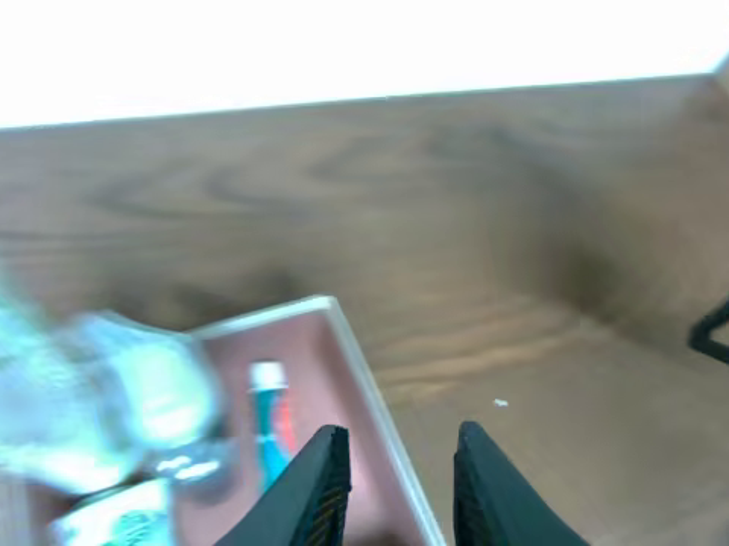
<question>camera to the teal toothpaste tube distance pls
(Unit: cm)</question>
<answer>37.9</answer>
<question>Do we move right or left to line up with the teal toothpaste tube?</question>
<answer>left</answer>
